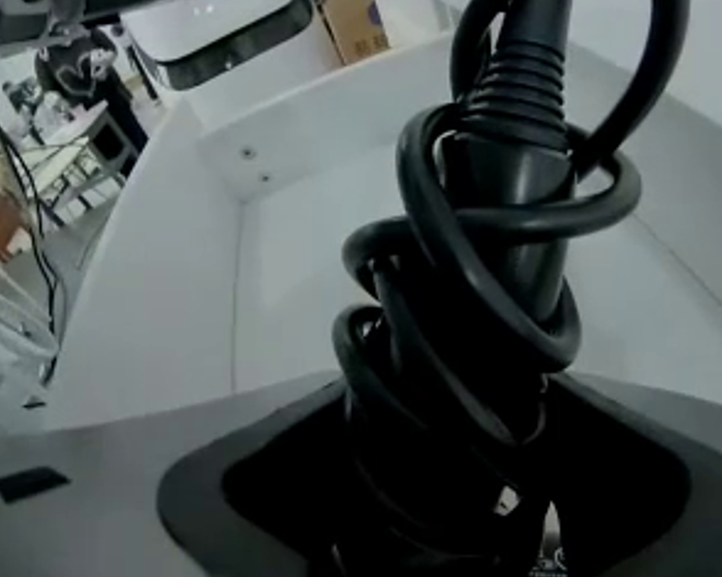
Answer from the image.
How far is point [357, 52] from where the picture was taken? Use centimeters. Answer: approximately 83.3 cm
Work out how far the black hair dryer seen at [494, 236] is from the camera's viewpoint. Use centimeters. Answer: approximately 7.9 cm
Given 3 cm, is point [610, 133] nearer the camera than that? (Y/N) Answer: N
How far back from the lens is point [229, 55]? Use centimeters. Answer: approximately 89.0 cm
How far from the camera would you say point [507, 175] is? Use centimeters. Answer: approximately 8.0 cm
